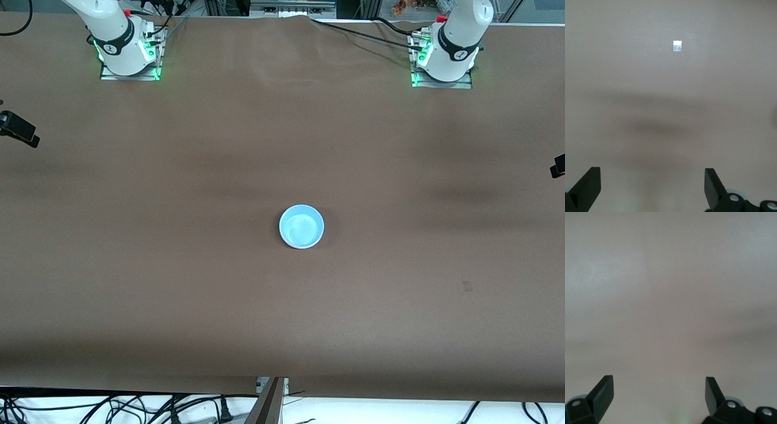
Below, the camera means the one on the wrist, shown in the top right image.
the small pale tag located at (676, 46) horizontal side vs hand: Right.
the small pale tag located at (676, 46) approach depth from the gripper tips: 37.6 centimeters.
